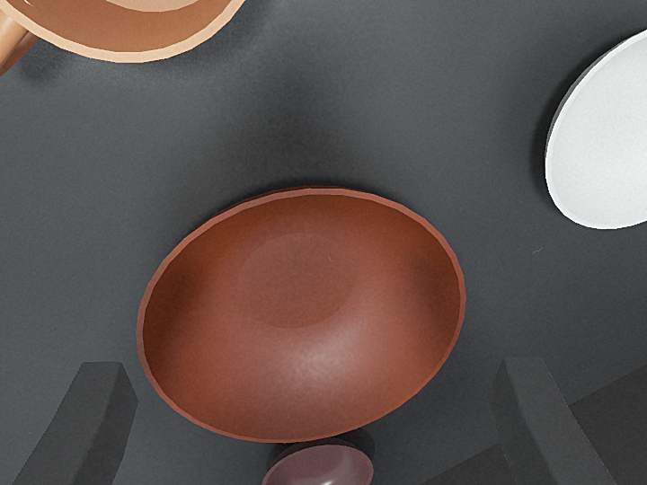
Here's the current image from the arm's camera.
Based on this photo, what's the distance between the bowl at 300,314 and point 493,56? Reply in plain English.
It comes to 18 cm.
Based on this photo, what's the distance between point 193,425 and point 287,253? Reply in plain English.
It comes to 16 cm.
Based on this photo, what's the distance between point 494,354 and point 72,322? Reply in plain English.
It comes to 29 cm.
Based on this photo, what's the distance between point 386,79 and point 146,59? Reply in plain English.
It comes to 13 cm.
